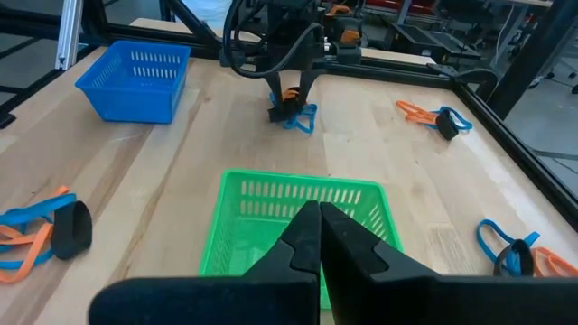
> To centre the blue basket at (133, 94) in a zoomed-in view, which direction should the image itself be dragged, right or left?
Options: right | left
right
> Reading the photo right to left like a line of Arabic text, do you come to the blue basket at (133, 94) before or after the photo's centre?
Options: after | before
after
